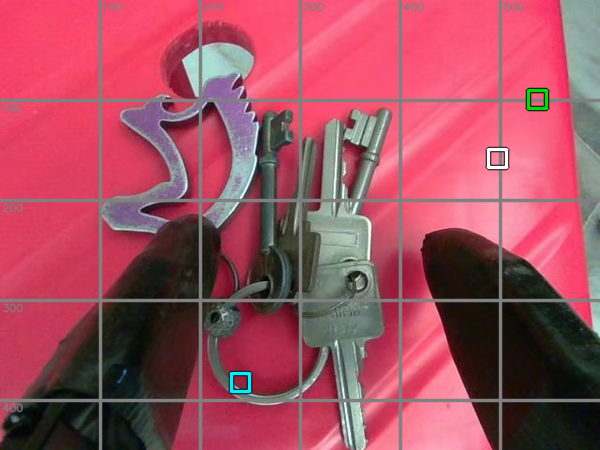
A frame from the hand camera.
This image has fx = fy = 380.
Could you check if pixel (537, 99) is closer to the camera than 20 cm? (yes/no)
Yes

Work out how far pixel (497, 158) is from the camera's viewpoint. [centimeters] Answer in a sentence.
Seen from the camera, pixel (497, 158) lies at a depth of 12.9 cm.

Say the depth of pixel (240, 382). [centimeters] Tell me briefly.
The photo places pixel (240, 382) at a depth of 10.1 cm.

